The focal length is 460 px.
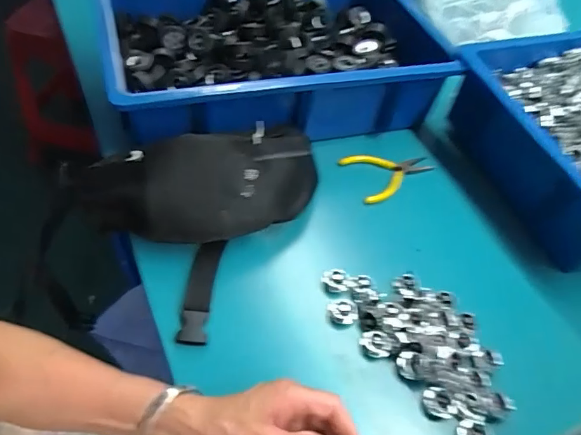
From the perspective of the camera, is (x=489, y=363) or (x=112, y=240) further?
(x=112, y=240)

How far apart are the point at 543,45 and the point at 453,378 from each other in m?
0.480

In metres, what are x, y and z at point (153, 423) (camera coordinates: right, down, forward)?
(-0.103, 0.155, 0.342)

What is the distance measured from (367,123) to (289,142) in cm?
14.9

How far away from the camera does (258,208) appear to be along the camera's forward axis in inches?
18.91

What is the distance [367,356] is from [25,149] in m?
1.591

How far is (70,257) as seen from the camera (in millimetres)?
947

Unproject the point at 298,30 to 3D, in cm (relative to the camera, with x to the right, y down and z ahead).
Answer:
(1.2, -28.5, 69.8)

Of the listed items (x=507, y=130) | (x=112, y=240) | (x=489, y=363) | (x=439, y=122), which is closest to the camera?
(x=489, y=363)

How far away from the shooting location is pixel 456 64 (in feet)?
1.925

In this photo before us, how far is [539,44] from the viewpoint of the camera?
64.1cm

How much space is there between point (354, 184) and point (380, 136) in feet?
0.352

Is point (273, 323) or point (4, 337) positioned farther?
point (273, 323)

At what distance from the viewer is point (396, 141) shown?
65.2cm

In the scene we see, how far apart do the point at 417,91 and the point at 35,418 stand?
1.818 ft

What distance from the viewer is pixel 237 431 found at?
12.97 inches

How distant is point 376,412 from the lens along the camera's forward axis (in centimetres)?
42.4

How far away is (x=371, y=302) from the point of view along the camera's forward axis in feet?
1.539

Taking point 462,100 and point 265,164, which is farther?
point 462,100

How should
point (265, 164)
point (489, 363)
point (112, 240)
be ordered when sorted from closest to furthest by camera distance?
point (489, 363), point (265, 164), point (112, 240)

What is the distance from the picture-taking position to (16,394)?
13.39 inches

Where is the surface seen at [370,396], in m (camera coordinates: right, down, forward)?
(0.074, 0.167, 0.431)

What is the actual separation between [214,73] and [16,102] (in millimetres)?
1707
